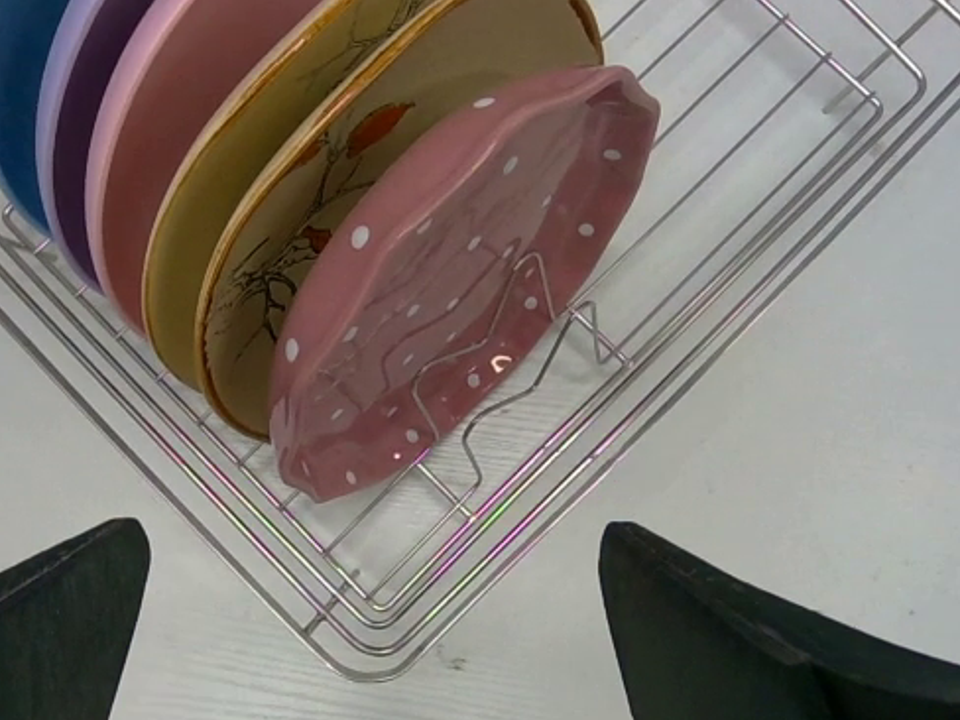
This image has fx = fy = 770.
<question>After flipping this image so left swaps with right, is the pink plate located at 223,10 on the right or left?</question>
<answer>Right.</answer>
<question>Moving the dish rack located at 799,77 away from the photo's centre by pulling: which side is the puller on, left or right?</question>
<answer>Right.</answer>
